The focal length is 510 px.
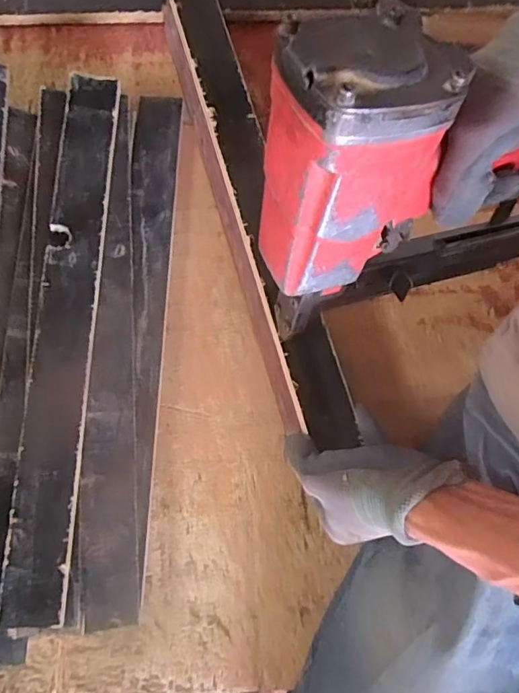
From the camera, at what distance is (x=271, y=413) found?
19.04 inches

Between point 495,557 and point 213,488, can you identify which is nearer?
point 495,557

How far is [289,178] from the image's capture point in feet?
0.866

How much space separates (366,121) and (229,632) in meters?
0.417

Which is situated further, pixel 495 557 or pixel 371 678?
pixel 371 678

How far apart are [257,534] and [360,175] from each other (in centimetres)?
33.3

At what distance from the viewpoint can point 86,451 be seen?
1.408ft

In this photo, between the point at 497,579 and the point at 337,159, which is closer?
the point at 337,159

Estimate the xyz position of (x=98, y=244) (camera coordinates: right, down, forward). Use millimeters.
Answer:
(-150, -95, 465)

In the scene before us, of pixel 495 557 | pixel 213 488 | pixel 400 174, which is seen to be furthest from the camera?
pixel 213 488

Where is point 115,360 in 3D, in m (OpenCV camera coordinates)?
(-0.131, 0.013, 0.455)

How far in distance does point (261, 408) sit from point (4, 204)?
316 millimetres

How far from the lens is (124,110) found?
1.660ft

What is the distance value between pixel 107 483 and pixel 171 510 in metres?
0.066

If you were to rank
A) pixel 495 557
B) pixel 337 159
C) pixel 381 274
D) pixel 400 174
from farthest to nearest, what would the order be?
pixel 381 274 > pixel 495 557 > pixel 400 174 > pixel 337 159

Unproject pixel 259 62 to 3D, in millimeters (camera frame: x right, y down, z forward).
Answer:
(-1, -325, 578)

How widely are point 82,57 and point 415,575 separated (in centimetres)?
62.0

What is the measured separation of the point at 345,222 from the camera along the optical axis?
27.5 centimetres

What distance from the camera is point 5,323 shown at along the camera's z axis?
0.455 meters

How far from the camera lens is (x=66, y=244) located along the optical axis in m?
0.457

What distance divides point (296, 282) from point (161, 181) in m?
0.245

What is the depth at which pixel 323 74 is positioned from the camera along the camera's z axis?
0.218 m

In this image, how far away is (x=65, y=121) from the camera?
487mm
